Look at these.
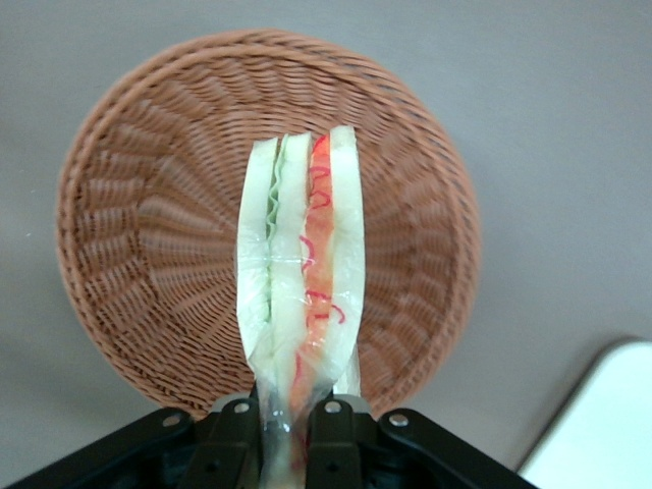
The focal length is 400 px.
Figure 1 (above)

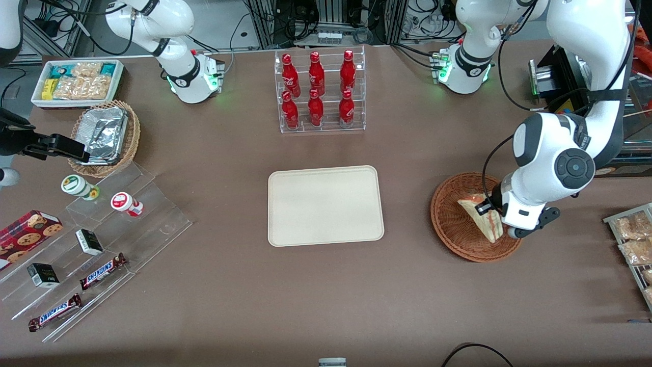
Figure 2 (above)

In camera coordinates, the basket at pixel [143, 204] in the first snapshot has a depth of 30.7 cm.
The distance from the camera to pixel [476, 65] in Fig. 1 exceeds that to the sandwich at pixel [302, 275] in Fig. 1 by 14.1 cm.
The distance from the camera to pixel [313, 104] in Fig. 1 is 27.5 cm.
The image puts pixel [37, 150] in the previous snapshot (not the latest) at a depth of 31.1 cm.
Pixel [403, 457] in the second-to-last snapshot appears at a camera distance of 10.1 cm.
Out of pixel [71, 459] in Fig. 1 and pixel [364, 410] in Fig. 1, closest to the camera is pixel [71, 459] in Fig. 1.
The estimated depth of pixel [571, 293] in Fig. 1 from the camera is 32.6 cm.
